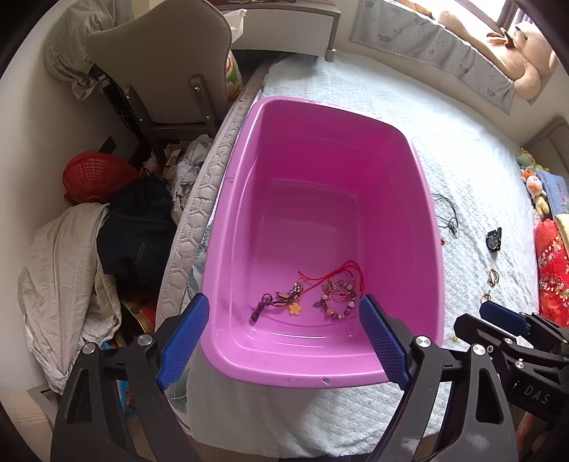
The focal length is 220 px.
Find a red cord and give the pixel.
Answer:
[341,273]

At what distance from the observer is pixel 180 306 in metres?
0.343

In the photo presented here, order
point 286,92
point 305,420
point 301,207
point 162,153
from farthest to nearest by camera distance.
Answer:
point 162,153
point 286,92
point 301,207
point 305,420

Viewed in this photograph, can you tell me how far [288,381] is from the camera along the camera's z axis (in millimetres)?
151

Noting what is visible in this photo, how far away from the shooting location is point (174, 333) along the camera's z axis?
76 millimetres

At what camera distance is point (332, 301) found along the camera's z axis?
358 millimetres

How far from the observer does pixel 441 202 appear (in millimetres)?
469

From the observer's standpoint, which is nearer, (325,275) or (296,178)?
(325,275)

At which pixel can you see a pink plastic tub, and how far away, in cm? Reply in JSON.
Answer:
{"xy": [320, 149], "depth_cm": 35.4}

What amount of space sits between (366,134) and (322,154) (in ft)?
0.289

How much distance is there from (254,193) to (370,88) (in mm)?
689

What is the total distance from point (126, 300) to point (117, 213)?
25.4cm

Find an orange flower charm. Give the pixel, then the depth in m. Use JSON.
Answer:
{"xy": [294, 308], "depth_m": 0.348}

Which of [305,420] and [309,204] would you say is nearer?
[305,420]

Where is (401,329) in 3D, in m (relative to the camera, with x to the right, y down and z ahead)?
(0.051, 0.040, 0.080)

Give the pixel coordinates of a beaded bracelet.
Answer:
[337, 301]

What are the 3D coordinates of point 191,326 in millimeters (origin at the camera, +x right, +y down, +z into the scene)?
(-45, 42, 91)

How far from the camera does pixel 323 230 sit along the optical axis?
40.4 cm

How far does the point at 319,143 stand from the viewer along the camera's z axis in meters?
0.343

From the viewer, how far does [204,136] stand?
652mm

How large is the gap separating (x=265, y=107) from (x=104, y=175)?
2.149 feet
